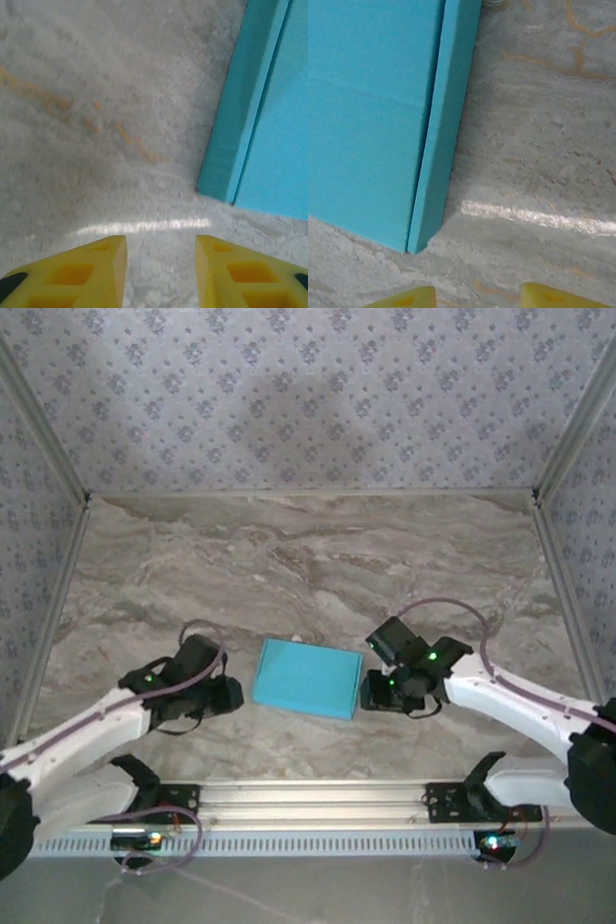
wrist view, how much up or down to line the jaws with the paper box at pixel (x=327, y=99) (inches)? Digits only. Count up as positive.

2.0

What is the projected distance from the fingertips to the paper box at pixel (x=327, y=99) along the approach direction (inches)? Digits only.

2.2

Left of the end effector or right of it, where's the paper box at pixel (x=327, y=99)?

left

